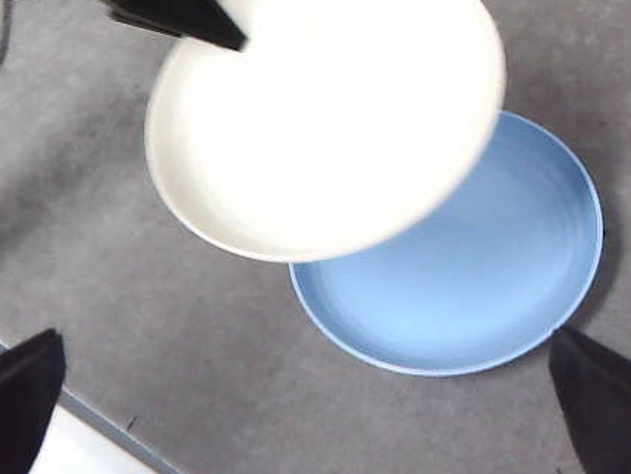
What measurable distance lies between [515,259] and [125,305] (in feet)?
0.934

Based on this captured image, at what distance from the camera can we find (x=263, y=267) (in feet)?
1.586

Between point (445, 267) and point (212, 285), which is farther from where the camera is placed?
point (212, 285)

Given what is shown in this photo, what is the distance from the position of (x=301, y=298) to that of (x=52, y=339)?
1.022 feet

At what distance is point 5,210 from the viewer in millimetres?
596

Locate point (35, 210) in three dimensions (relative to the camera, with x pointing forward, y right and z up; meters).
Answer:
(0.584, -0.247, 0.024)

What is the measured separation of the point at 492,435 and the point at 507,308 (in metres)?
0.074

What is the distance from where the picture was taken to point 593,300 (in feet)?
1.321

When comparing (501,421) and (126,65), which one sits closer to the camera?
(501,421)

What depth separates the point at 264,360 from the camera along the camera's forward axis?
17.62 inches

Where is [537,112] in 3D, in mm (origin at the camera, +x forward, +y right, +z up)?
(478, 161, 91)

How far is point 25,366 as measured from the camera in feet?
0.355

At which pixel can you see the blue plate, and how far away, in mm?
[473, 267], 432 mm

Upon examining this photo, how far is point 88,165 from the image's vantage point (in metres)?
0.593

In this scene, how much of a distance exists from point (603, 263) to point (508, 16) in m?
0.230

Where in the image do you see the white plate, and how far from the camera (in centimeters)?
(326,97), 36.5 centimeters

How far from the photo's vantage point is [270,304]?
0.467 m

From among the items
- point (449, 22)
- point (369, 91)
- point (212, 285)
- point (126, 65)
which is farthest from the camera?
point (126, 65)

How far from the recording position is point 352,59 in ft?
1.188
